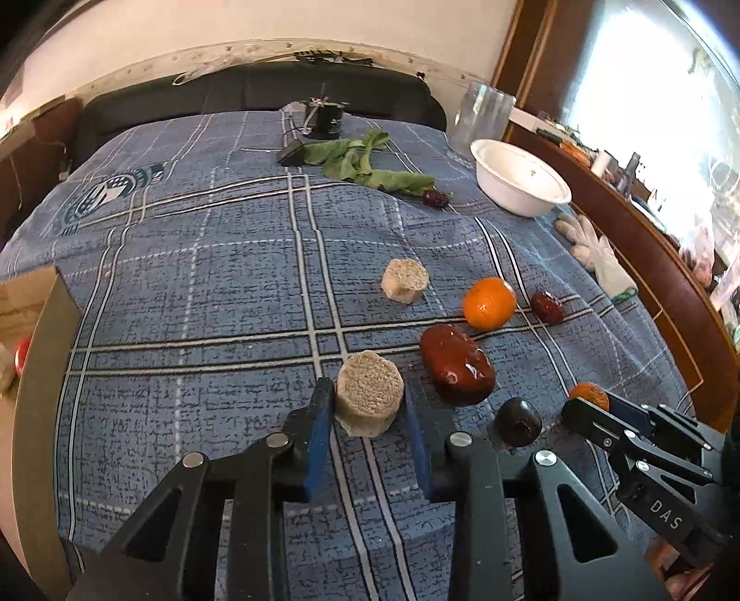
From this vantage point, how far off is the point at (145, 205) (metres)?
=> 0.187
From this vantage point, how far off is the blue plaid cloth @ (208, 286) (metres)?
=> 0.150
From this vantage point, how far off is the point at (192, 336) (metres)?
=> 0.129
From this vantage point, how far off is the point at (139, 237) (metres)?
=> 0.162
From this vantage point, how far off is the point at (399, 99) (metres)?
=> 0.975
From this vantage point, how far off is the point at (222, 337) (metres)?
=> 0.133
How far from the camera would you say the point at (568, 371) is (metres)?
=> 0.166
